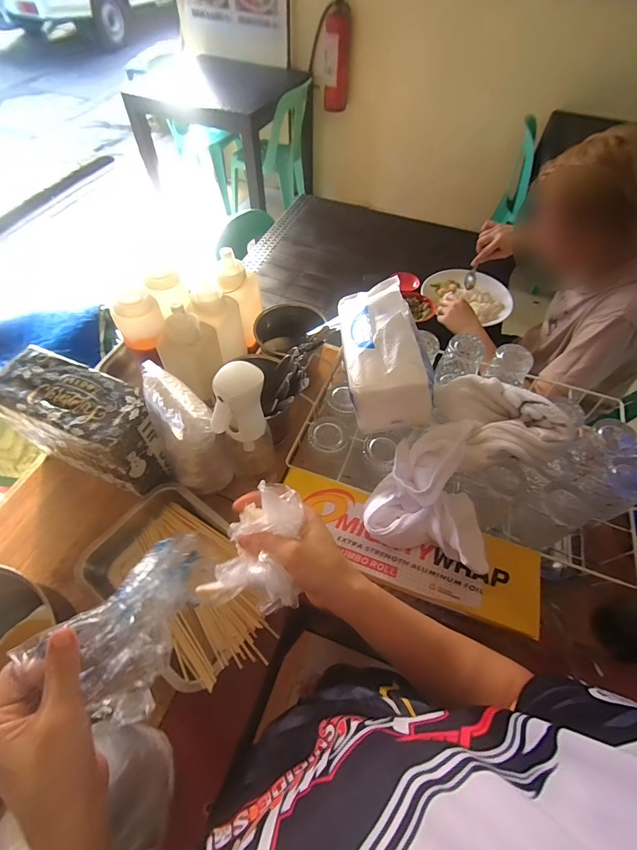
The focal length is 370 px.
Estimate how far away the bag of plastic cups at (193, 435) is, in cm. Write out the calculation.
Edge pixels: (149, 360), (204, 495)
Actual size ≈ 21.6 cm
Size in pixels = √((204 - 149)² + (495 - 360)²) = 146 px
Depth = focal length · actual size / size in pixels = 370 · 21.6 / 146 = 54.7 cm
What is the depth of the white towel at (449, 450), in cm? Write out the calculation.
Edge pixels: (501, 381), (397, 549)
Actual size ≈ 25.9 cm
Size in pixels = √((501 - 397)² + (549 - 381)²) = 198 px
Depth = focal length · actual size / size in pixels = 370 · 25.9 / 198 = 48.4 cm
